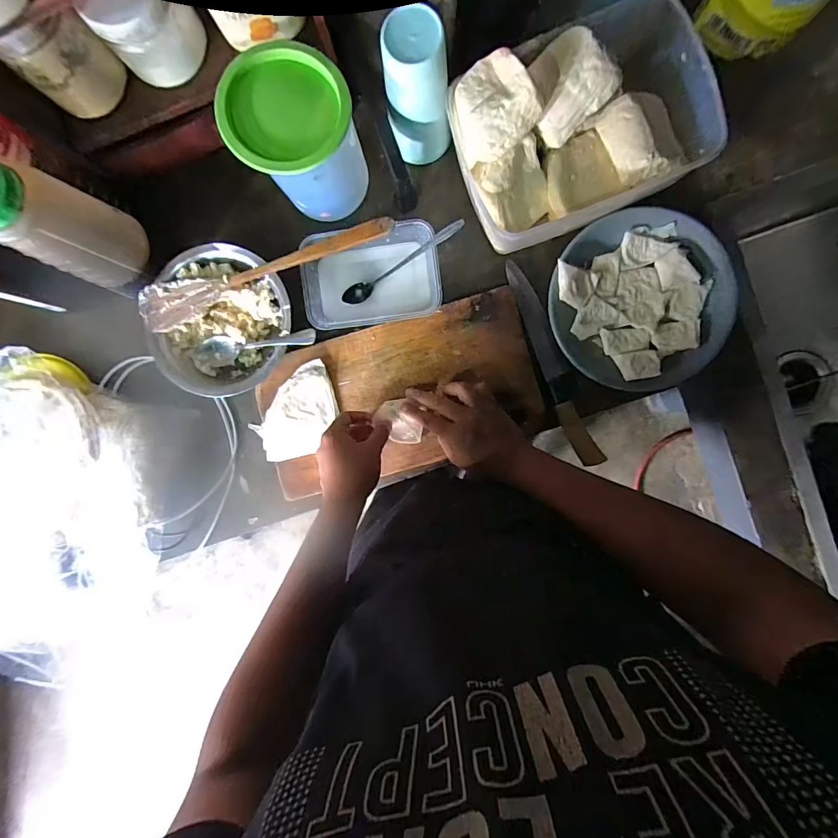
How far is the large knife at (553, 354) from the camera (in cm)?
53.7
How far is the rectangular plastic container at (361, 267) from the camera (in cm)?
53.4
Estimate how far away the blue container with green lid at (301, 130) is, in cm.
46.8
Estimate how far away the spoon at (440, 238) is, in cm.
52.5
